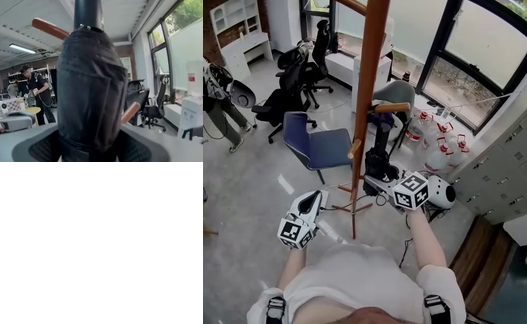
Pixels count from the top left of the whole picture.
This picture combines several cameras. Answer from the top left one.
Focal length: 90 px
1. Estimate the distance between the camera and the point at (27,23). Round it. Say it as you would aloud.
one hundred eighty-five centimetres
2. Say the depth of the point at (120,21). Round it. Say it as you would aloud.
two hundred seventy-two centimetres
3. what depth is the point at (15,58) at
Round it. Say it as you would aloud.
three hundred sixty-eight centimetres
4. How far is the point at (15,58) to the point at (90,116)? Round it. Say it as you would aloud.
five hundred eighty-seven centimetres
5. Which is further into the scene, the point at (90,116) or the point at (53,32)?
the point at (53,32)
6. So how far away from us is the point at (105,21) in this picture? Round it. Say it as you would aloud.
two hundred sixty-two centimetres
